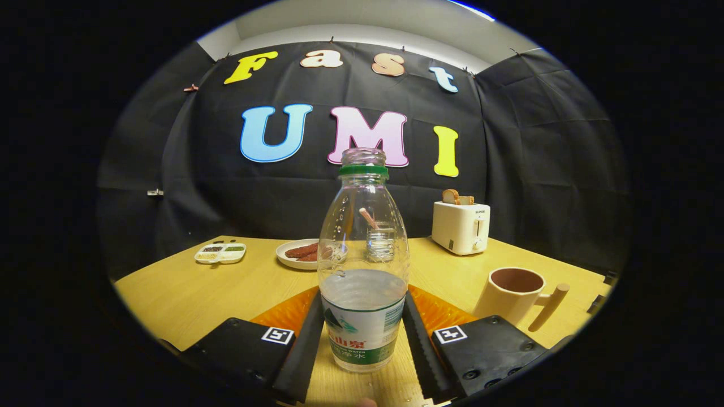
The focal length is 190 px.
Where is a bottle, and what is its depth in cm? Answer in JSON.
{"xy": [363, 263], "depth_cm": 9.9}
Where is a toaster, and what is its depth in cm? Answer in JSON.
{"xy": [461, 221], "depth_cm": 47.7}
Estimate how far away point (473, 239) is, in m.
0.471
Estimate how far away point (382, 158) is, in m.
0.111
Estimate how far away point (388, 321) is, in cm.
10.2
